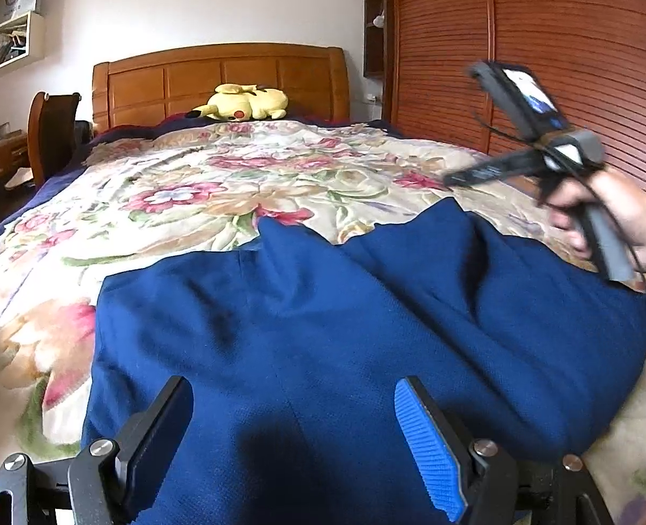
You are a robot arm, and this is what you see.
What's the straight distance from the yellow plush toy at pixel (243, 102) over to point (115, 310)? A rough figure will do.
1448 mm.
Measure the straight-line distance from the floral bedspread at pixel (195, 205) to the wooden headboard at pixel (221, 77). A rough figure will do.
1357 mm.
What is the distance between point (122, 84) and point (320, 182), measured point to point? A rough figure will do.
1443 mm.
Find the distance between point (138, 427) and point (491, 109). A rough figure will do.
1288 mm.
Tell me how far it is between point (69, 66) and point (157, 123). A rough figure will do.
705 mm.
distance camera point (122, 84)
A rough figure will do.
1311 mm.
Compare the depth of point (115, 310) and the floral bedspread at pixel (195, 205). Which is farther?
The floral bedspread at pixel (195, 205).
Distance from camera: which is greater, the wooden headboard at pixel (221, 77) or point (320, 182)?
The wooden headboard at pixel (221, 77).
